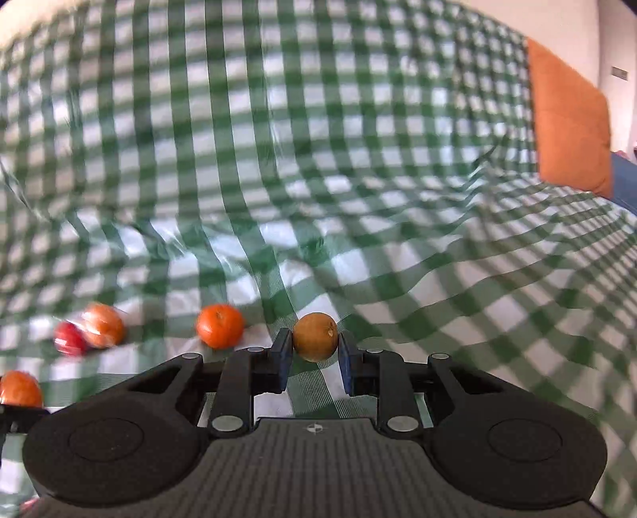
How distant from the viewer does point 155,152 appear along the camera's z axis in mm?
377

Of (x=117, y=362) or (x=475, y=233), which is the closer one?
(x=117, y=362)

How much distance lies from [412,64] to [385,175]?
0.234 m

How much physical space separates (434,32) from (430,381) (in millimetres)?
649

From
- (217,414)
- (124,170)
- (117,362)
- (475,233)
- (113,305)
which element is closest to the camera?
(217,414)

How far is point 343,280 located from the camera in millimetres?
276

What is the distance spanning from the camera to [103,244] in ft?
1.032

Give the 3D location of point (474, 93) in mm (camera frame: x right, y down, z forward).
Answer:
(338, -371, 493)

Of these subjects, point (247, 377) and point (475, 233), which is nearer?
point (247, 377)

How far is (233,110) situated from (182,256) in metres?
0.244

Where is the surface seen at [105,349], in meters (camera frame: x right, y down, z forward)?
(-0.183, 0.071, 0.203)

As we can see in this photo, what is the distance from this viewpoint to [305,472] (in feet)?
0.144

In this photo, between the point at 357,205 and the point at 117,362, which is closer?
the point at 117,362

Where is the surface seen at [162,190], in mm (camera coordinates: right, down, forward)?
(-223, -110, 379)

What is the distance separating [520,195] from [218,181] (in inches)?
21.09

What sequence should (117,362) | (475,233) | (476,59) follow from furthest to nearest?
1. (476,59)
2. (475,233)
3. (117,362)

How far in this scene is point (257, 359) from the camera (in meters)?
0.098

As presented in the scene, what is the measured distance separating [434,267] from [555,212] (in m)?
0.328

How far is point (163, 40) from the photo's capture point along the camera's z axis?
0.319 m

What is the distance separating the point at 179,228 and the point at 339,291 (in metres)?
0.191

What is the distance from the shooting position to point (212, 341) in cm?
21.3

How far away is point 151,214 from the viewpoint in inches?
13.22

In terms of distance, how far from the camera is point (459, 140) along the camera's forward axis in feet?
1.631
